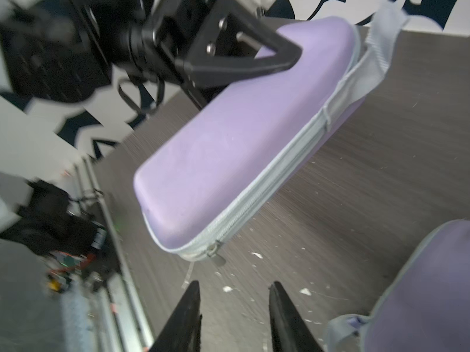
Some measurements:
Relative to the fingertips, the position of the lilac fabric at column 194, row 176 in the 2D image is higher.
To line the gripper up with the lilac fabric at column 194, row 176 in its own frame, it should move 2.9 cm to the left and 3.6 cm up.
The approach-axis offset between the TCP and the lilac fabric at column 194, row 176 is 4.2 cm.
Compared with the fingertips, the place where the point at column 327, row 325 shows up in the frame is lower.
